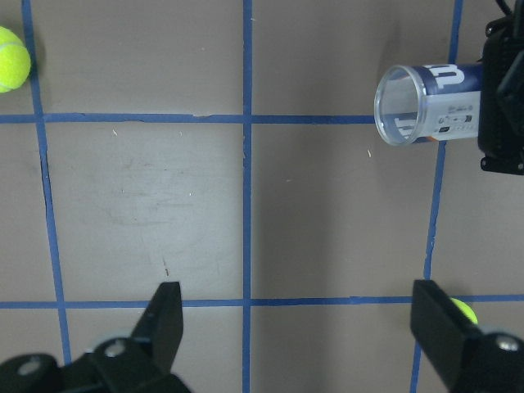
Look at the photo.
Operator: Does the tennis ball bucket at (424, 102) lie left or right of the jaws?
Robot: right
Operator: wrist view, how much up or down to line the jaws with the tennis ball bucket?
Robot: 0.081 metres up
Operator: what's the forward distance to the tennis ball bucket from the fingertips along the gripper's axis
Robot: approximately 0.204 metres
